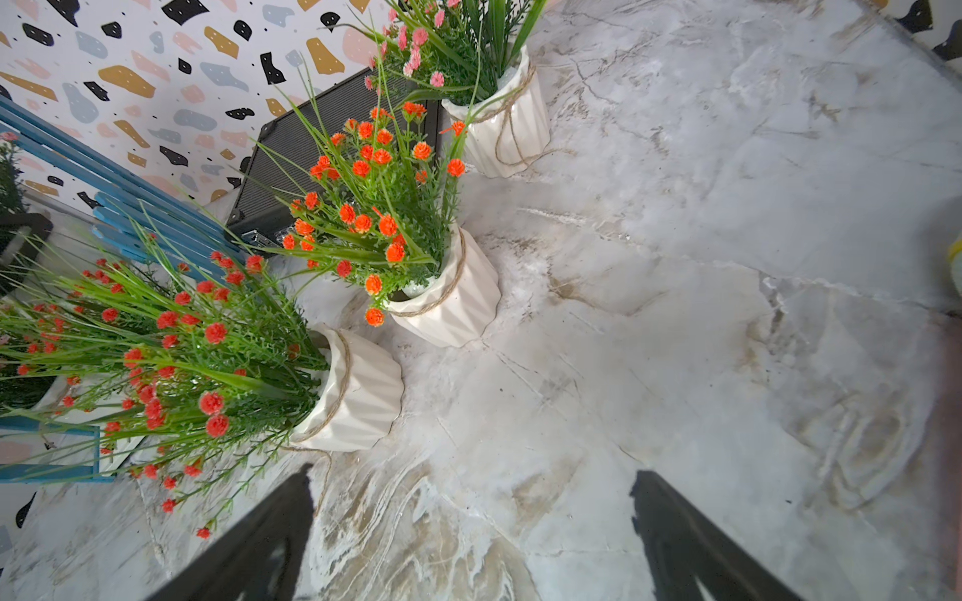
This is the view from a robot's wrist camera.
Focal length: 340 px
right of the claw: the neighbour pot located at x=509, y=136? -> Yes.
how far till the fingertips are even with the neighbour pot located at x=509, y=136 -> About 280 millimeters along the axis.
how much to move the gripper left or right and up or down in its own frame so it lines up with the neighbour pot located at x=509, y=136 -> It's 30 millimeters right and 74 millimeters up.
